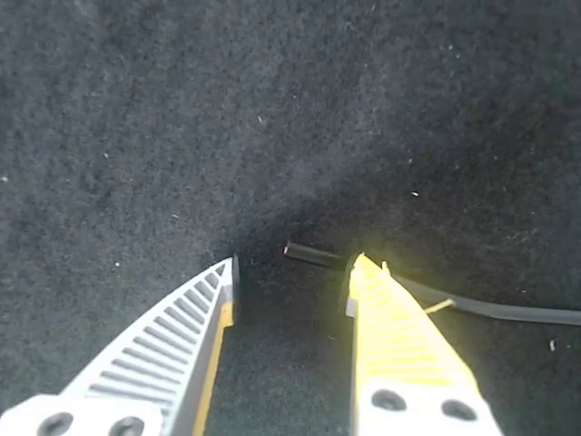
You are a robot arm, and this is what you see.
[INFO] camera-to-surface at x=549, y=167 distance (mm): 106
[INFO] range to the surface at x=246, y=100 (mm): 103
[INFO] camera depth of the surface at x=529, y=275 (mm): 113
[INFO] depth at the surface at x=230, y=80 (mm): 102
